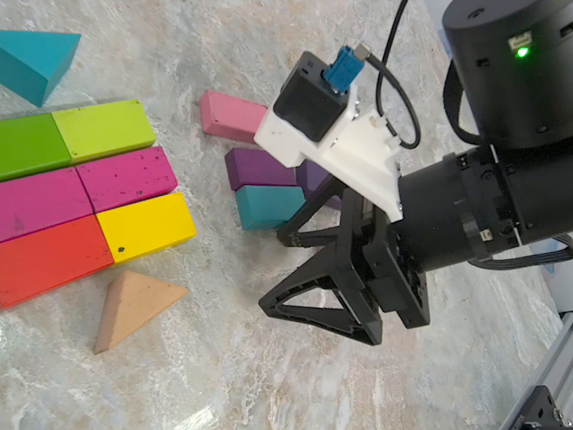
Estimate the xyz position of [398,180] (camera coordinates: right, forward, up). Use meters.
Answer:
(0.067, 0.256, 0.018)

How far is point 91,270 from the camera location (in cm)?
21.7

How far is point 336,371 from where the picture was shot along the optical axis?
0.327 meters

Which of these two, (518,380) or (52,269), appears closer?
(52,269)

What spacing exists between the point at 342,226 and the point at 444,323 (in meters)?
0.265

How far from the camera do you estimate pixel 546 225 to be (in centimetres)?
21.6

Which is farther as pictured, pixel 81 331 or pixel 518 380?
pixel 518 380

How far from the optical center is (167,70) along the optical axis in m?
0.315

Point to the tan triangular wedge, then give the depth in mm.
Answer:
[134, 304], 212 mm

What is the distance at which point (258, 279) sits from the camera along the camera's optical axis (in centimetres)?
30.7

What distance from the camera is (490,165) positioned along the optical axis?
225mm

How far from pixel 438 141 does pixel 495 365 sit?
27.1cm

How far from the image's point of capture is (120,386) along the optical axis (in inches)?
8.66

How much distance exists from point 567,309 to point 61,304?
746 millimetres

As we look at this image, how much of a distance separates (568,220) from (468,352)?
28.9 cm

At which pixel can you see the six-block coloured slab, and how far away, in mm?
(63, 185), 221 mm

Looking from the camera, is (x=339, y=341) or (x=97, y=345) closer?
(x=97, y=345)

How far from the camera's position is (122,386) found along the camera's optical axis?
22.1cm

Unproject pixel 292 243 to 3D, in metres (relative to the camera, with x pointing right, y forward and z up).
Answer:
(0.003, 0.331, -0.023)
